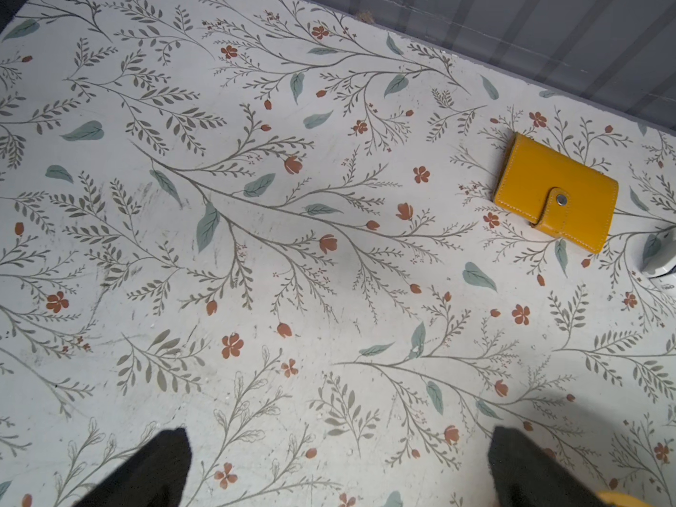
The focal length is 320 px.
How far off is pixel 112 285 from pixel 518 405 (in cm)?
32.1

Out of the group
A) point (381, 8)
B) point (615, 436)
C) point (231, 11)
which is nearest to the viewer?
point (615, 436)

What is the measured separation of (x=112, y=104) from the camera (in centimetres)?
27.9

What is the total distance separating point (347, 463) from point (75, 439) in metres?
0.182

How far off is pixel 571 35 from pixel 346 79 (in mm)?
233

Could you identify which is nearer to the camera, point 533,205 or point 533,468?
point 533,468

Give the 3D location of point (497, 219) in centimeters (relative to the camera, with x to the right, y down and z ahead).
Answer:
(14.5, -2.8, 29.5)

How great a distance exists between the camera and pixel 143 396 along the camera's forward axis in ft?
0.717

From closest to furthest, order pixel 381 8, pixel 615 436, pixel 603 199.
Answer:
pixel 615 436
pixel 603 199
pixel 381 8

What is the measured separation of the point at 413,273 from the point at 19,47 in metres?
0.391

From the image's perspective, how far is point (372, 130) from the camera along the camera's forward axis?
0.307 metres

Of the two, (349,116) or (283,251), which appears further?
(349,116)

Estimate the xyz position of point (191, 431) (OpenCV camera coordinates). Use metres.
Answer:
(-0.101, 0.114, 0.216)

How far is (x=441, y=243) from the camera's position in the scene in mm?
281

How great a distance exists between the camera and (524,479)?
3.11 inches

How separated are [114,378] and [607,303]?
39.9 cm

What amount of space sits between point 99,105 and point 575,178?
0.425 meters

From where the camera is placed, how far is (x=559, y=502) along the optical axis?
0.068m

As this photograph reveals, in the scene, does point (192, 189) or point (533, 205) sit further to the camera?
point (533, 205)

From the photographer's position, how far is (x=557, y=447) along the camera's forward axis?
24.4cm

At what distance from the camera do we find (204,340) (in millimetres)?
234

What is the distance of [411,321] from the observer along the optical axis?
258mm

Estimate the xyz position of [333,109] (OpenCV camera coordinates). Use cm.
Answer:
(-0.5, -12.8, 30.8)
